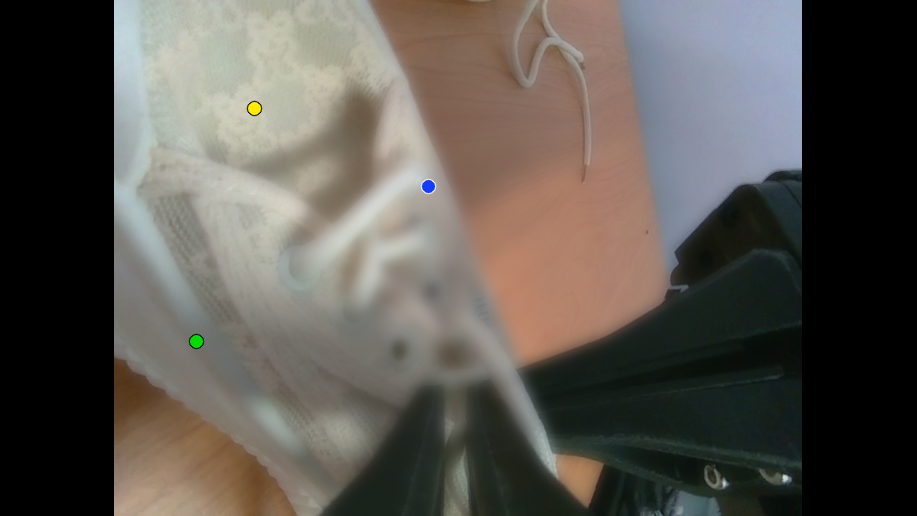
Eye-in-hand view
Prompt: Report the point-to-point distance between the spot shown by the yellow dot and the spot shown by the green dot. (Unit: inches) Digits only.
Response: 2.0

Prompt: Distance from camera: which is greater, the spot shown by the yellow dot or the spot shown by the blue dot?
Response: spot shown by the blue dot

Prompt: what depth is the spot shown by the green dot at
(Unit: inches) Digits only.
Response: 2.8

